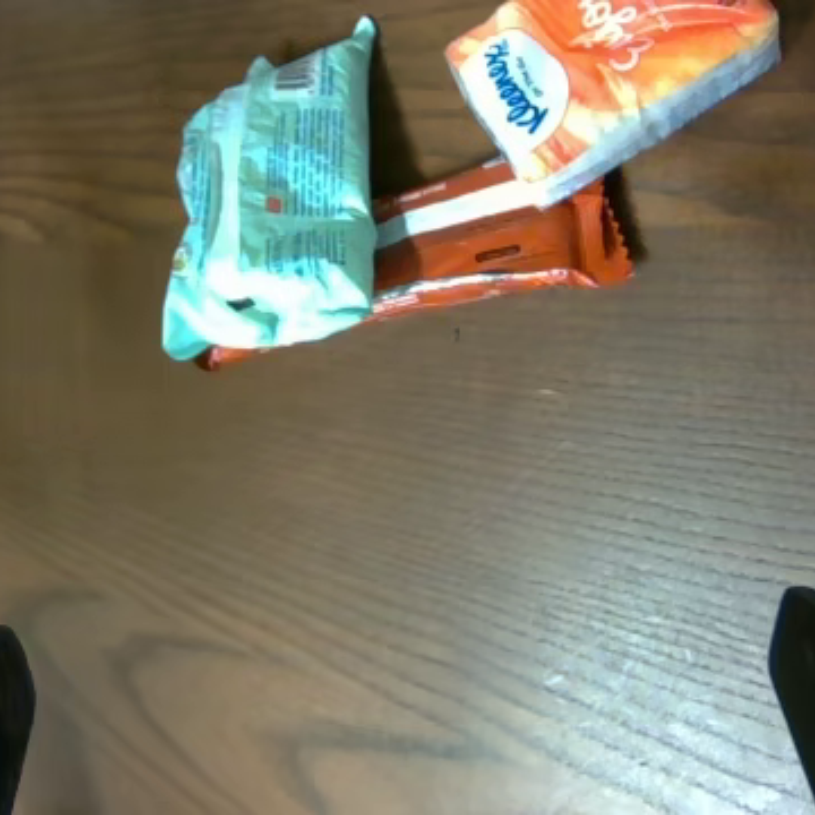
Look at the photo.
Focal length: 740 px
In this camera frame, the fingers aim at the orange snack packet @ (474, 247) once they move up.
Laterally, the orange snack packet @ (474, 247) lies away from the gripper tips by 2.8 centimeters to the right.
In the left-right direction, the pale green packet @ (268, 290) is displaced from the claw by 3.6 centimeters to the left.
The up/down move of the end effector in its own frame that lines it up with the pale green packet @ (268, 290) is 0.8 centimeters up.
